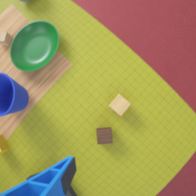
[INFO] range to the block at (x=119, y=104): 27.7 centimetres.
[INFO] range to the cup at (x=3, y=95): 29.9 centimetres.
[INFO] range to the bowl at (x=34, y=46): 32.4 centimetres.
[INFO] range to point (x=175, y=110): 29.9 centimetres.
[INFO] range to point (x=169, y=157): 29.0 centimetres.
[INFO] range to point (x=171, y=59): 95.8 centimetres.
